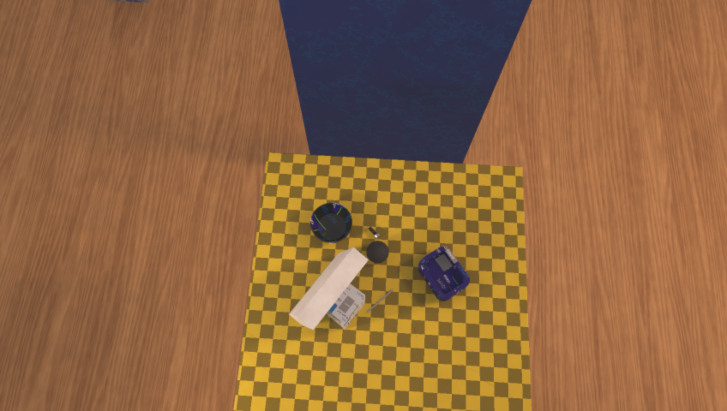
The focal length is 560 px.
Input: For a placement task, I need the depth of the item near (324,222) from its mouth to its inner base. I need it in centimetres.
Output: 2.7
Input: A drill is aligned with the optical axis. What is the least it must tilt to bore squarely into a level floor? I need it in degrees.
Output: 20
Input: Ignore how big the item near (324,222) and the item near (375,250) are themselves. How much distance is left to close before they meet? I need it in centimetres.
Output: 4.3
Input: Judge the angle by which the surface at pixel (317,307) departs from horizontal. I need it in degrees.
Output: 16
